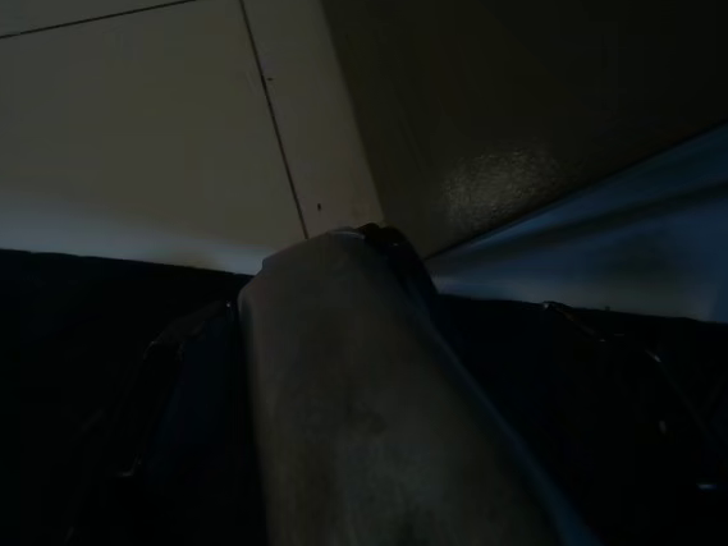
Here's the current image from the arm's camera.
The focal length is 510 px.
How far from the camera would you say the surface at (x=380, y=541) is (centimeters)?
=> Approx. 6.8 cm
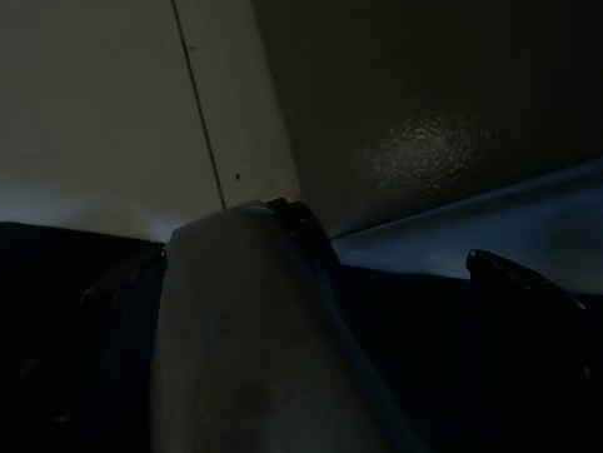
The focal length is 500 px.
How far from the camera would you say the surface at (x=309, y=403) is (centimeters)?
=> Approx. 9.9 cm
